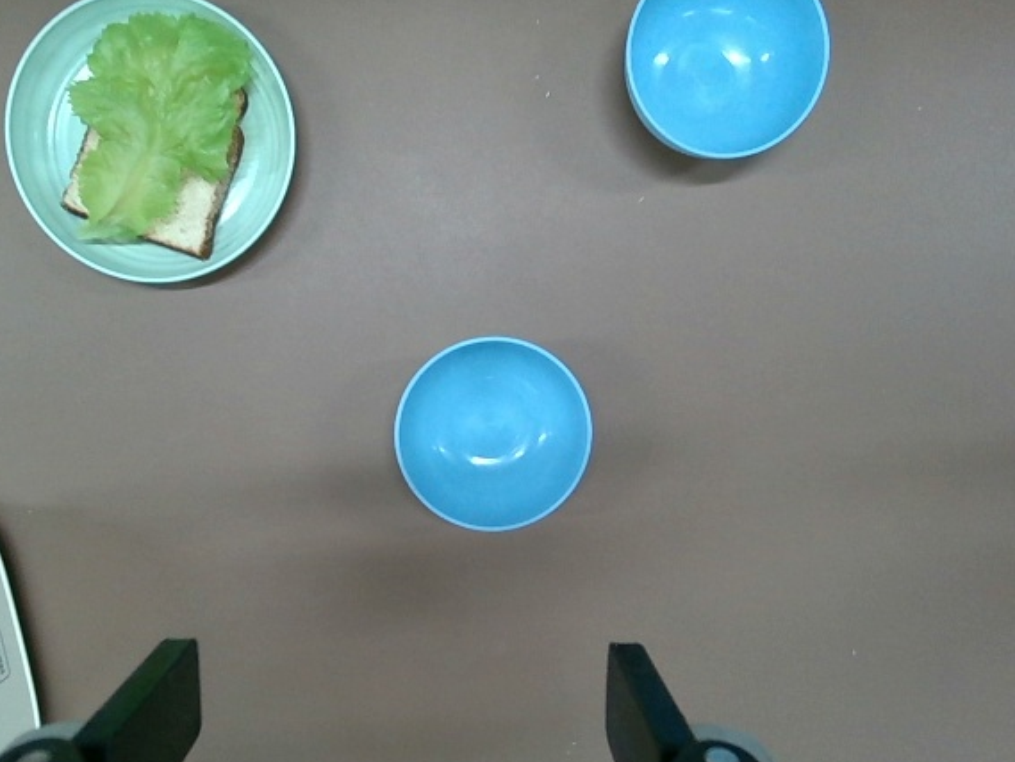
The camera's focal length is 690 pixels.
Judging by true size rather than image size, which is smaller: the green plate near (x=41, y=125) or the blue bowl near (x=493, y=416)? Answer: The blue bowl.
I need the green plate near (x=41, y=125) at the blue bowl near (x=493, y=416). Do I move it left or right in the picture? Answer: Right.
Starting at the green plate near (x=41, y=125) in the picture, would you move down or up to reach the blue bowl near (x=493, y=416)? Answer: Down.
